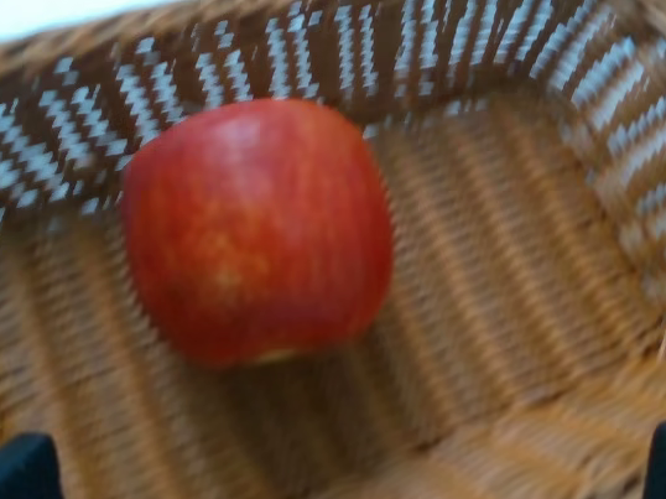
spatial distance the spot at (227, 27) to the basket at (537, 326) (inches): 5.7
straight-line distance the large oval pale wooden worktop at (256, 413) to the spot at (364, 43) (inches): not found
